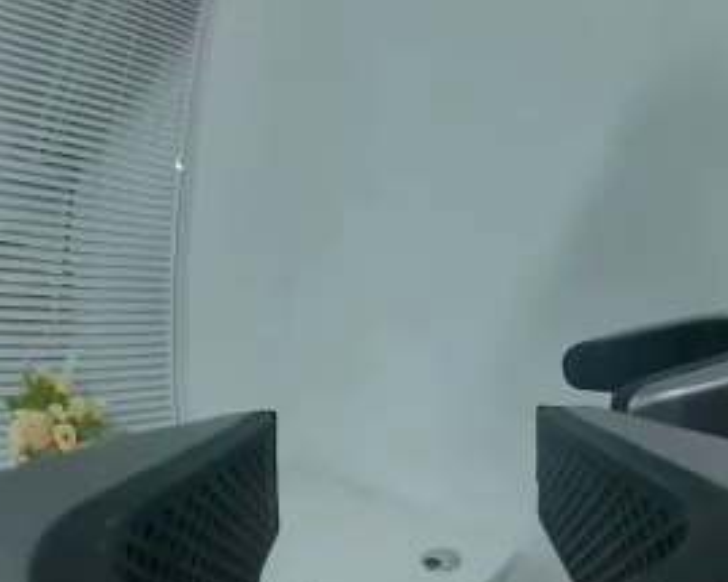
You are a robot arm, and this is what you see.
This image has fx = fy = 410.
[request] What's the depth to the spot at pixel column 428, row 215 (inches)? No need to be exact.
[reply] Approximately 30 in.
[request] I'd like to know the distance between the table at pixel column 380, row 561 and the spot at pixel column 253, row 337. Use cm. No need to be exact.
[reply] approx 58 cm
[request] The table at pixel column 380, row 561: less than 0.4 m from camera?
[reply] No
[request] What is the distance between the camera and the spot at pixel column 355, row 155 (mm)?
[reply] Somewhere near 898 mm.
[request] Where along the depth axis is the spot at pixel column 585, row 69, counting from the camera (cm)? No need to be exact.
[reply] That's 53 cm.
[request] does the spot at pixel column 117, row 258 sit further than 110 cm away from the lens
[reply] No
